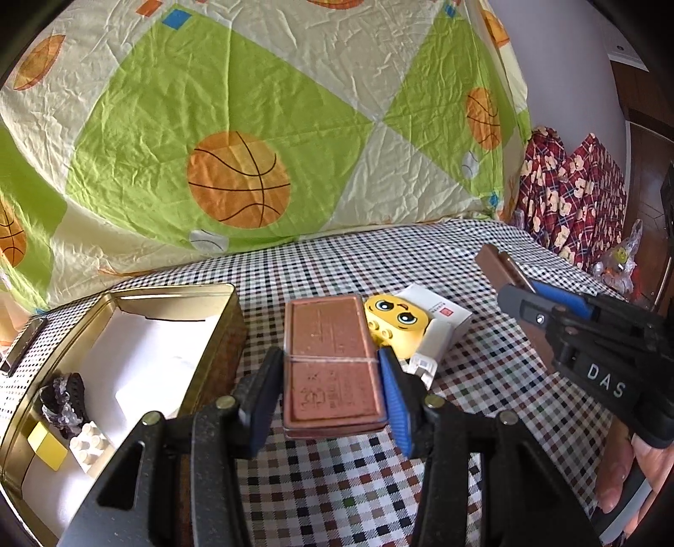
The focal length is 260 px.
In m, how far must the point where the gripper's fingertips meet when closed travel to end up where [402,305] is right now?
0.121

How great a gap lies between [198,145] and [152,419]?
14.24 inches

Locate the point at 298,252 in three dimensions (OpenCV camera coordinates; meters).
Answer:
(-0.052, -0.059, 0.423)

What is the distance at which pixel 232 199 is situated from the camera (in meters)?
0.352

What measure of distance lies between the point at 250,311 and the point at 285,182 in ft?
0.686

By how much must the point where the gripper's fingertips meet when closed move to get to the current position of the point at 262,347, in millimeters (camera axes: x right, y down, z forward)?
(-63, 22, 104)

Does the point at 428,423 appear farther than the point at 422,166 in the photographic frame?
No

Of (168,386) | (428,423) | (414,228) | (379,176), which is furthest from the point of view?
(414,228)

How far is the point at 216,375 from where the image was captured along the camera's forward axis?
0.545 ft

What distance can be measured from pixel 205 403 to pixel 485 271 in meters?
0.209

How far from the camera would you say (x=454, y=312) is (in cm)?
22.3

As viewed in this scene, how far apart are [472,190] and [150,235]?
2.182ft

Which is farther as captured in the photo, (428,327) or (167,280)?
(167,280)

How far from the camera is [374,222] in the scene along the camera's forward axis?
18.73 inches

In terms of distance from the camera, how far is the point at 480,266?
0.160 m

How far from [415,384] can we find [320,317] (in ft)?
0.197

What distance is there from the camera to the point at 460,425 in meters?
0.064

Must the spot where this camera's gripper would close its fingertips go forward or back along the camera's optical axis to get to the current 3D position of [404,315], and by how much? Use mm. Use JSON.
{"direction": "forward", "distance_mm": 86}

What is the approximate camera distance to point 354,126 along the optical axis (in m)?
0.363

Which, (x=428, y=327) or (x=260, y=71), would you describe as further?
(x=260, y=71)

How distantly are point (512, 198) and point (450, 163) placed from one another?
0.335m

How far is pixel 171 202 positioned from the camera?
12.53 inches

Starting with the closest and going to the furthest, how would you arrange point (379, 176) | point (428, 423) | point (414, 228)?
point (428, 423)
point (379, 176)
point (414, 228)

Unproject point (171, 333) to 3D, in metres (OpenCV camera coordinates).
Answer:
(-0.173, 0.050, 0.240)

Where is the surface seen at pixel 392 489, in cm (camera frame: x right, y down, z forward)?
(3.8, 12.2, 11.6)

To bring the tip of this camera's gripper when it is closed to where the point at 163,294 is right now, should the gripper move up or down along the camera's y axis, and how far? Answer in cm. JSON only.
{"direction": "up", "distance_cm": 2.7}

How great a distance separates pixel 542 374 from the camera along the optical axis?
0.168 meters
